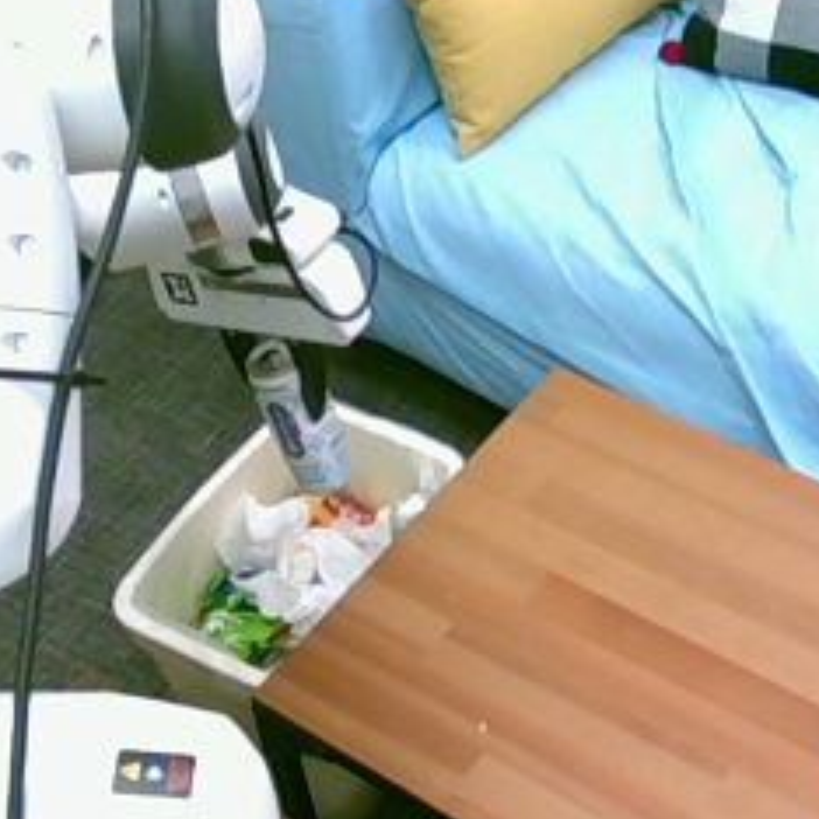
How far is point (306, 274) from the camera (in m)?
1.066
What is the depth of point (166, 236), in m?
0.955
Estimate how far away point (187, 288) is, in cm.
115.6
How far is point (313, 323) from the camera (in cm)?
111.0
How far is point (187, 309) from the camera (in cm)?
117.4
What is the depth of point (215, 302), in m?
1.151
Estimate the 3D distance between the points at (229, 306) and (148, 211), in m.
0.208
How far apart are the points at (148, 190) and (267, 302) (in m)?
0.196
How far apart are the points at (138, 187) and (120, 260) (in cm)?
5.5
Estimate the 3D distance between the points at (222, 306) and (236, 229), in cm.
18.8
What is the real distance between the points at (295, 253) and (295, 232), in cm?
1.9
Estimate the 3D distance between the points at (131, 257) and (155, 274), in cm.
20.6
